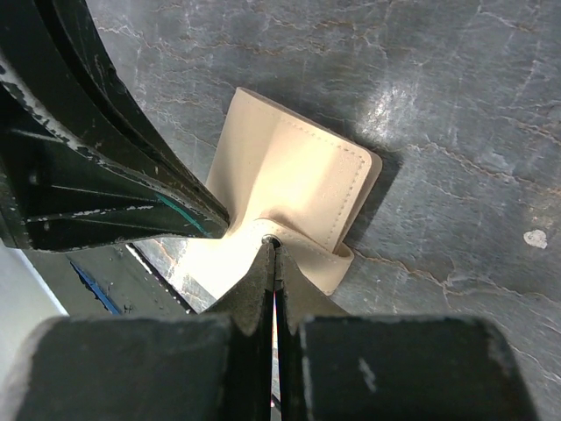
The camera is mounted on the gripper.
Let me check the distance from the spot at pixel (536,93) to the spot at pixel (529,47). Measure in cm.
approximately 1.5 centimeters
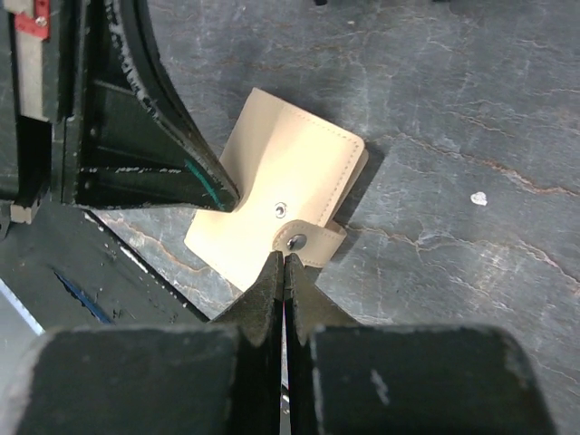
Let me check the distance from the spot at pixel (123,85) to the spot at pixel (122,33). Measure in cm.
approximately 2.3 centimeters
